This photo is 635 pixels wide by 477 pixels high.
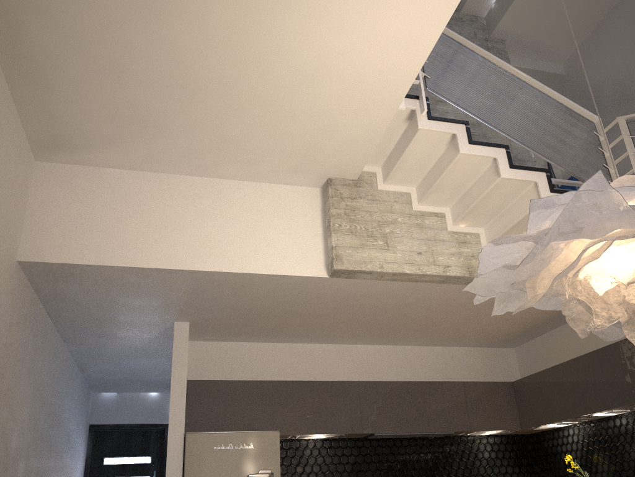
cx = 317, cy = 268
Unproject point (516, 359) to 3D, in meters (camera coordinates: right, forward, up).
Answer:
(2.43, 6.68, -1.10)

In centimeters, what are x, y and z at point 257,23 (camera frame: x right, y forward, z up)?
(-33, 307, 137)

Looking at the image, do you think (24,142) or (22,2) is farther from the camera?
(24,142)

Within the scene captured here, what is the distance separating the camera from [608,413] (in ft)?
16.4

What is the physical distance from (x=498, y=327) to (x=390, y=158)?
8.04ft

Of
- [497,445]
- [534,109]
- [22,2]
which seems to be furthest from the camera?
[497,445]

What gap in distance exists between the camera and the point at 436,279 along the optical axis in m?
4.49

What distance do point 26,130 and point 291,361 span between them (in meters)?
3.39

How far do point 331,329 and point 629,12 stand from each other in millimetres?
4208

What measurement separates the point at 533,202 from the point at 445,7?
75.0 inches

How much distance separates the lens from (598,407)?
192 inches

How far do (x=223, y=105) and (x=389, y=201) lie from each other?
63.6 inches

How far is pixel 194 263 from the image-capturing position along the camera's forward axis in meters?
4.12

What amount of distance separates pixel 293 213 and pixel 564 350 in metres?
3.42

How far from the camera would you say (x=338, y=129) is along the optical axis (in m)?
3.96

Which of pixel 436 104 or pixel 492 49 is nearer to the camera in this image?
pixel 436 104

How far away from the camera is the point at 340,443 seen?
5.73 m

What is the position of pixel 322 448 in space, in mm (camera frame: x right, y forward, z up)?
(48, 5661, -1853)

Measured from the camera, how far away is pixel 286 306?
4.94 m

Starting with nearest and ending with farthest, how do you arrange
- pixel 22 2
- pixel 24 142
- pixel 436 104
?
1. pixel 22 2
2. pixel 24 142
3. pixel 436 104

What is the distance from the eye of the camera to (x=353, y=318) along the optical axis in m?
5.36

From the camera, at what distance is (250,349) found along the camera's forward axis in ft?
19.4

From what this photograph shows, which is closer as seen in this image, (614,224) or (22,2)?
(614,224)
